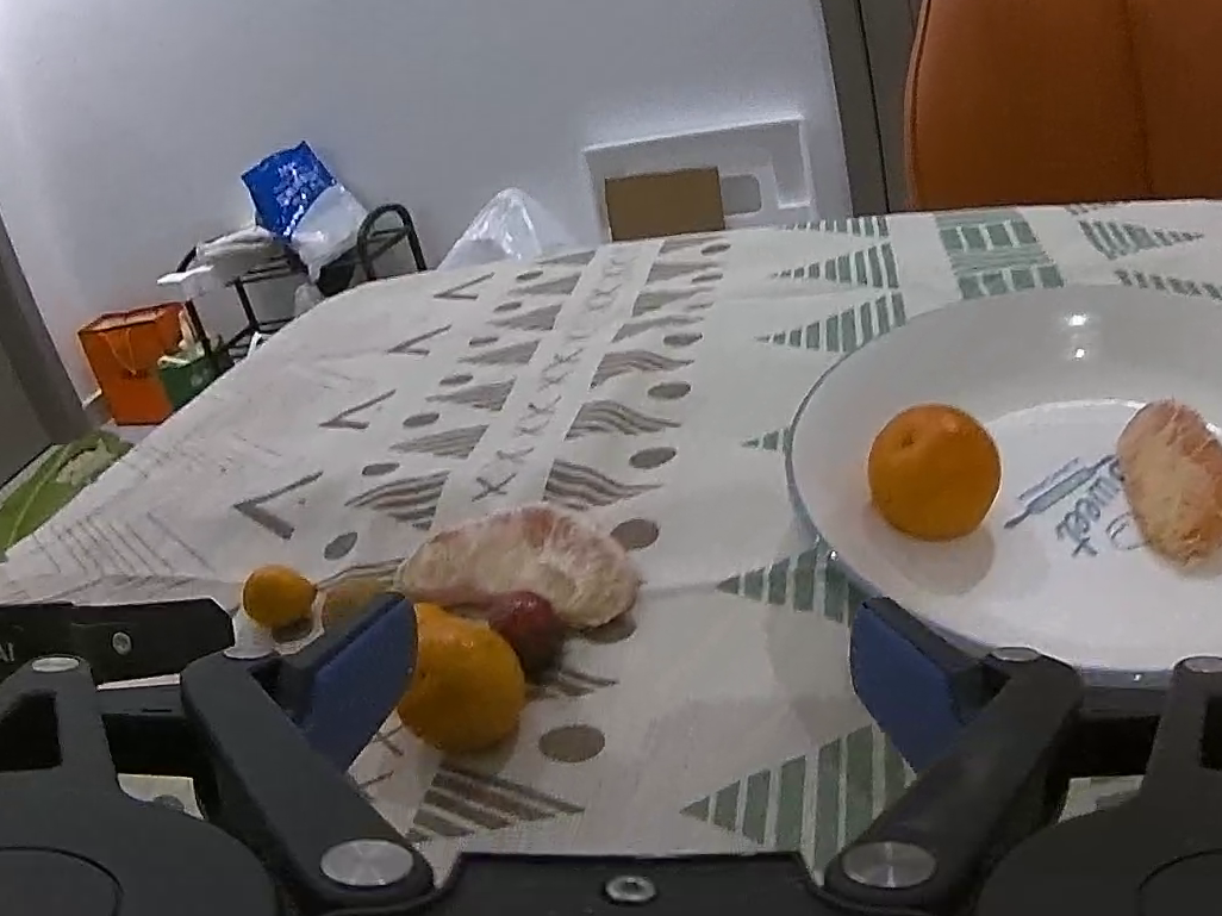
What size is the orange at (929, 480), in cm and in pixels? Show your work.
Physical size ~ 4.1 cm
Endpoints: (906, 532), (961, 411)
Size in pixels = sqrt((961 - 906)**2 + (532 - 411)**2) = 133 px
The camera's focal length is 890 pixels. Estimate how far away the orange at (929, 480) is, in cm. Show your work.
Distance = focal length * physical size / size in pixels = 890 * 4.1 / 133 = 27.4 cm
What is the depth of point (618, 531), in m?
0.317
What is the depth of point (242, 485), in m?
0.409
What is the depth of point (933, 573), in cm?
25.4
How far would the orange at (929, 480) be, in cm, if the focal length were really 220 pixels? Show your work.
Distance = focal length * physical size / size in pixels = 220 * 4.1 / 133 = 6.8 cm
